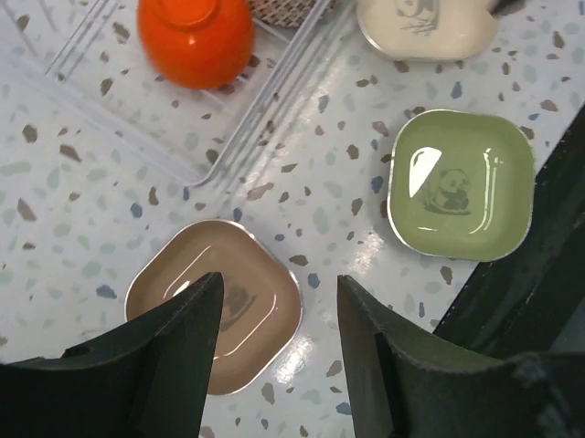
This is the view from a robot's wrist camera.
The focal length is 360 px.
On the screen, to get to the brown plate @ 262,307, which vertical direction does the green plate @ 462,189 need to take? down
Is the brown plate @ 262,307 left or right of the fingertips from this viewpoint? left
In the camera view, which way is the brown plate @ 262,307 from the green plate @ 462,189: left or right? left
